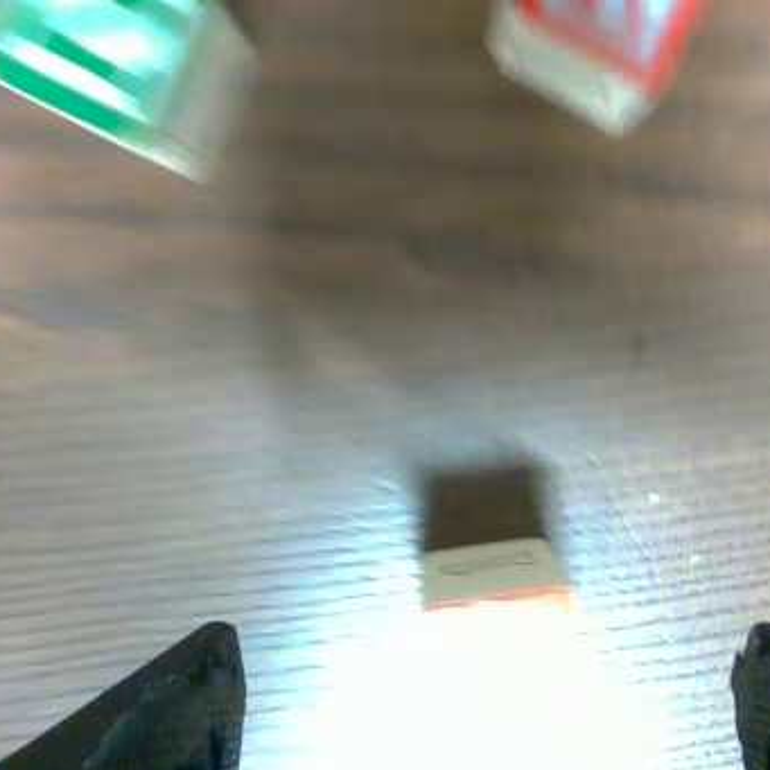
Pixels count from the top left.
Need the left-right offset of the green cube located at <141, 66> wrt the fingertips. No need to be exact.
For the green cube located at <141, 66>: 54 mm to the left.

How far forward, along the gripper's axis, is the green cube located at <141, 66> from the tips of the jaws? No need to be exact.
58 mm from the fingertips.

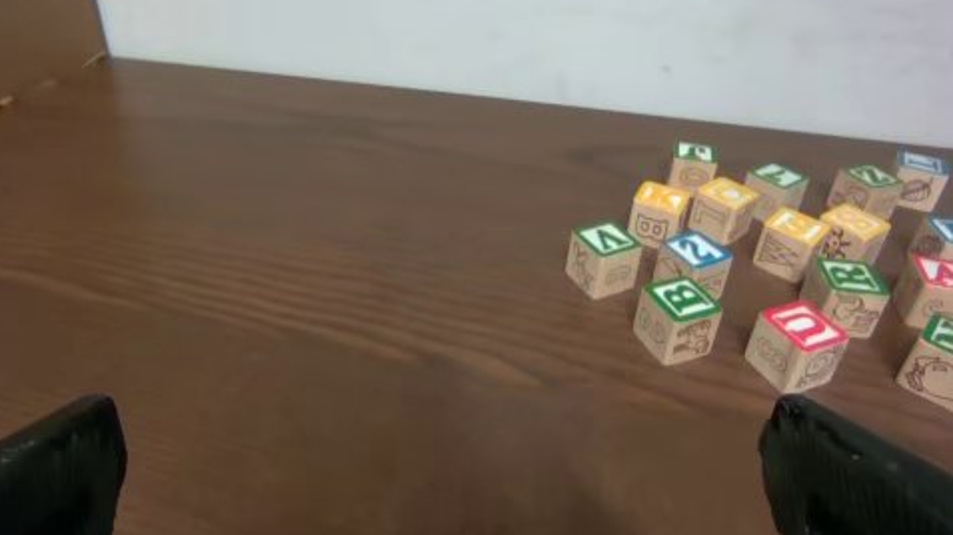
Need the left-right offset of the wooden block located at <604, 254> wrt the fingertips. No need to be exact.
For the wooden block located at <604, 254>: 91 mm to the right.

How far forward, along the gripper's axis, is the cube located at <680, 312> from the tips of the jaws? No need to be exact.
193 mm from the fingertips.

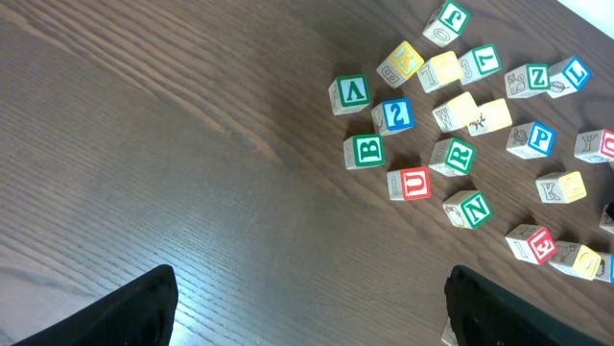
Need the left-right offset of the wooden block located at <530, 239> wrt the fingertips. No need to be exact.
For the wooden block located at <530, 239>: 233 mm to the right.

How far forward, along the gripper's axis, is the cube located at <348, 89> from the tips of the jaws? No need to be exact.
233 mm from the fingertips.

